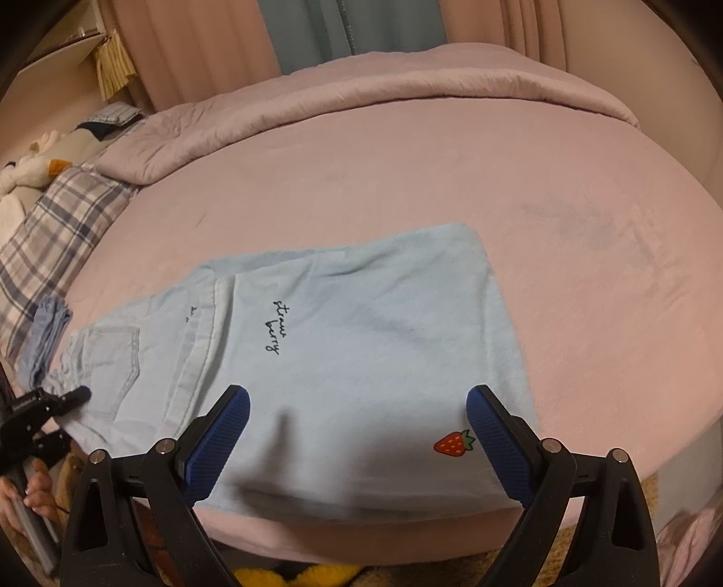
I'd like the distance from the camera to the rolled pink duvet at pixel (361,90). I need it in meters. 0.442 m.
Tell me how much more distant point (213,115) is than point (408,338). I need it in meters. 0.490 m.
What depth would a depth sensor at the camera report for point (344,220) (meters)? 0.235 m.
